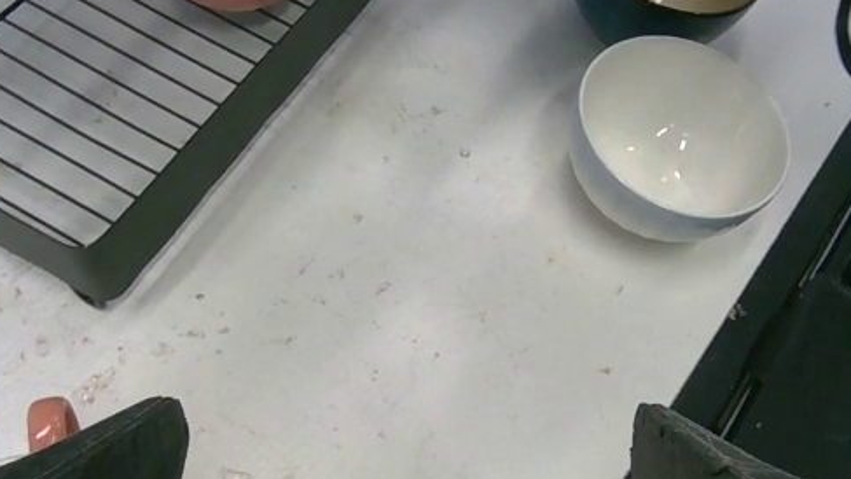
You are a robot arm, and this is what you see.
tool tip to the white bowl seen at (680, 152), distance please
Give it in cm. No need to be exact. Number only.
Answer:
35
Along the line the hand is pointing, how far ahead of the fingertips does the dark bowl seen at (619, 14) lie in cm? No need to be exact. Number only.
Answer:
34
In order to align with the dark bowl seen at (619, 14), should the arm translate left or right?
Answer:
right
